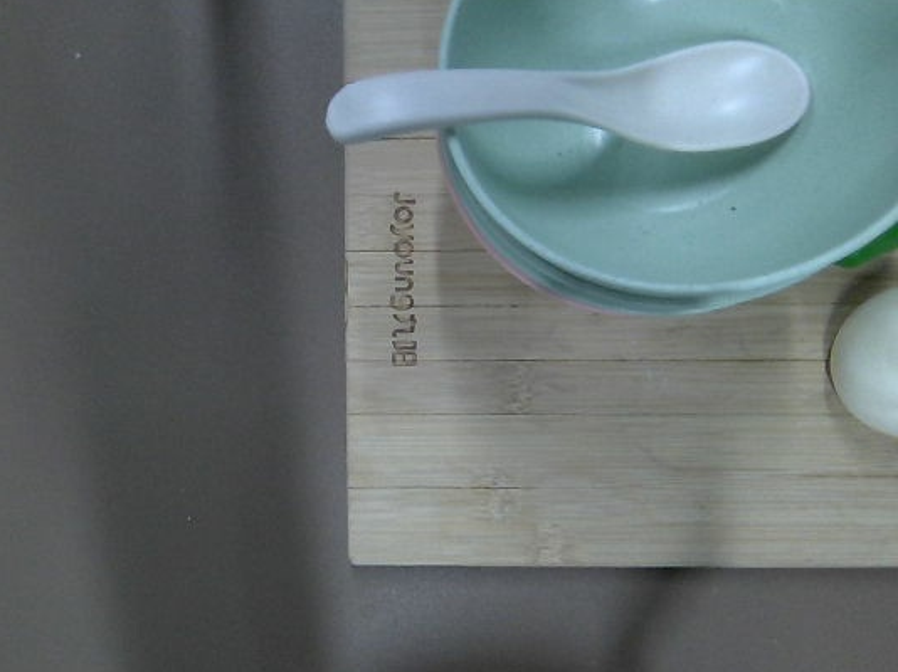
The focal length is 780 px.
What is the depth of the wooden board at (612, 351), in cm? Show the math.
Real size ≈ 19.7 cm
Edges: (347, 351), (826, 351)
Apparent size = 826 − 347 = 479 px
Distance = focal length × real size / apparent size = 780 × 19.7 / 479 = 32.1 cm
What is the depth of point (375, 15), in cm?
31.7
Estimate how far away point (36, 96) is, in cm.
33.5
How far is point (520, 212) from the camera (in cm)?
24.5
